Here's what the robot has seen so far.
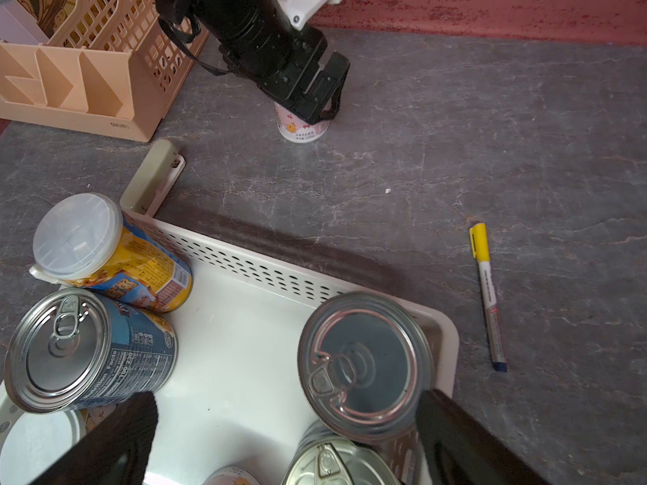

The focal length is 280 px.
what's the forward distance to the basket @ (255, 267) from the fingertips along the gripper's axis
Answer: 175 mm
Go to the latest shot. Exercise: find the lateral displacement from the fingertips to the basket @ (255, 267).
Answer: left 28 mm
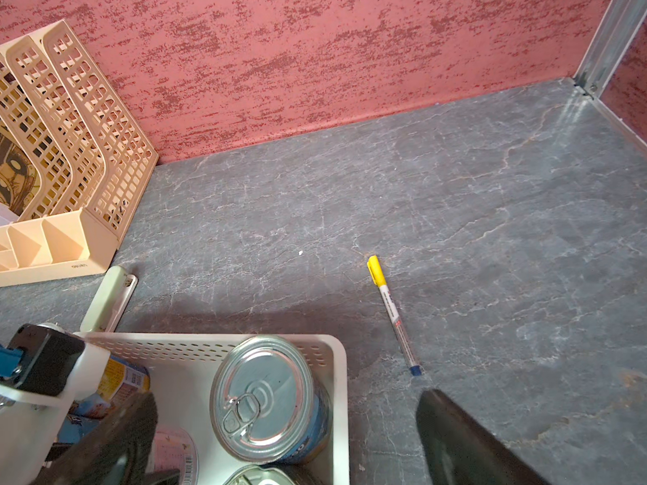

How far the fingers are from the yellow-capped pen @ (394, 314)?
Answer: 268 mm
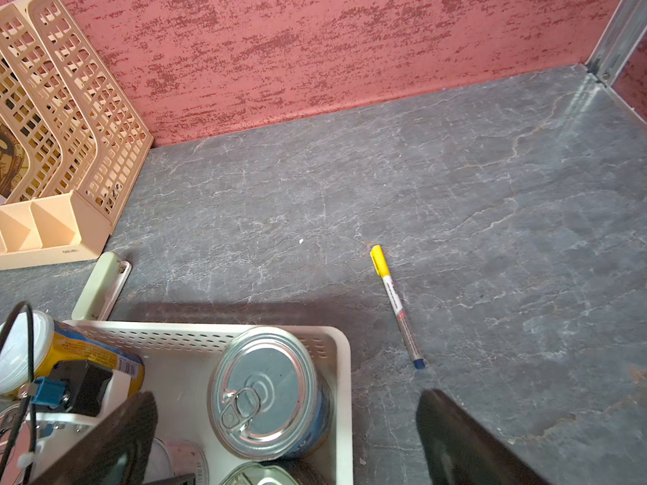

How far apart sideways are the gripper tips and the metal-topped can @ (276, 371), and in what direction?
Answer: left 5 mm
